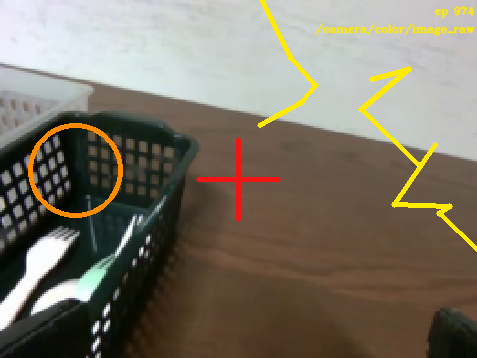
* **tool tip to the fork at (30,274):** 0.240 m
